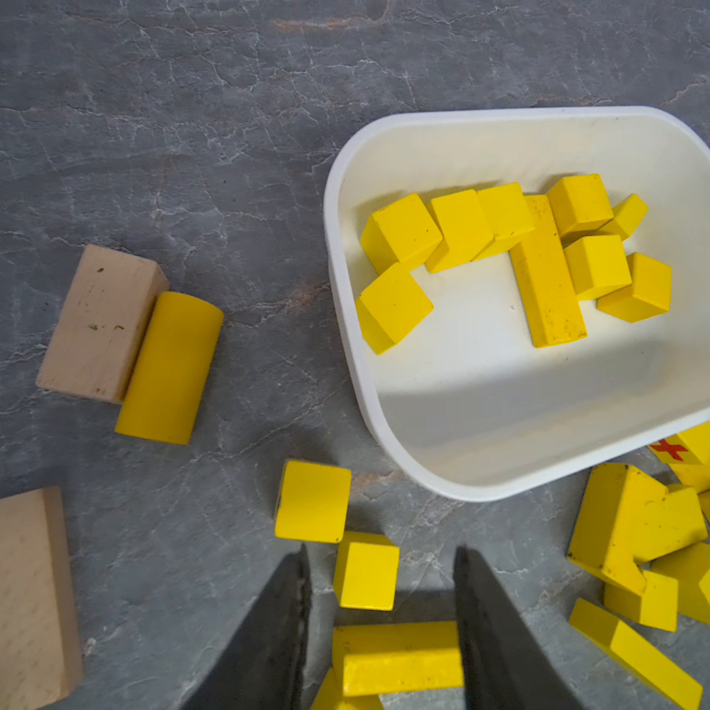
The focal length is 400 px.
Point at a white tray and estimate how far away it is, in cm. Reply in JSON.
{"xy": [538, 113], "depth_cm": 20.4}
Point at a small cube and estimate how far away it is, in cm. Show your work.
Pixel: (365, 571)
Opposite edges: (335, 568), (397, 575)
Span in the image = √((397 − 335)² + (575 − 568)²) = 62 px
True span ≈ 2.8 cm
Distance = focal length × true span / span in the image = 400 × 2.8 / 62 = 18.1 cm
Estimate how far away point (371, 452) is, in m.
0.21
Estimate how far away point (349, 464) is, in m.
0.21
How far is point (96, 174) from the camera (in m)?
0.21
